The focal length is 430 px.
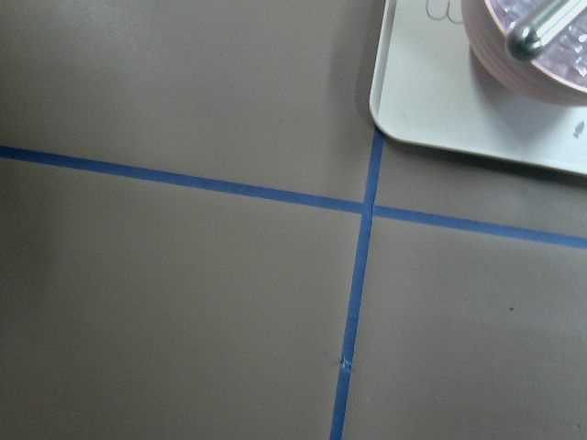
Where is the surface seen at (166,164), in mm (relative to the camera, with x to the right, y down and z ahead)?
(-109, -50, 366)

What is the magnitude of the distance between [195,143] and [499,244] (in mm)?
280

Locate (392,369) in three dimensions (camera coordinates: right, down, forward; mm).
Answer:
(83, 125, 362)

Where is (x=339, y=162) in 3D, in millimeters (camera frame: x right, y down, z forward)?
(40, -52, 373)

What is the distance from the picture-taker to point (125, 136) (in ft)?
1.202

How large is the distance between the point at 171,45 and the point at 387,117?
20.0 centimetres

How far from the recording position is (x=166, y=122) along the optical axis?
1.211ft

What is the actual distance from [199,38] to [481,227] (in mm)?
300

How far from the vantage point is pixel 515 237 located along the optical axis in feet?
1.235

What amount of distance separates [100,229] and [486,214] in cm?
33.4

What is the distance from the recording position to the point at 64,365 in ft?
1.147

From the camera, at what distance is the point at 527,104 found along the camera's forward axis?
38.2cm

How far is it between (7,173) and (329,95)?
28.3 centimetres

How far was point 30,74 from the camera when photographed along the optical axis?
0.366 meters

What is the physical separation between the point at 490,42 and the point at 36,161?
37.2cm

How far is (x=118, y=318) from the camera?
0.355m

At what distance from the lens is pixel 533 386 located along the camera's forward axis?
1.205 ft

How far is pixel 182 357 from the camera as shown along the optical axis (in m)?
0.355
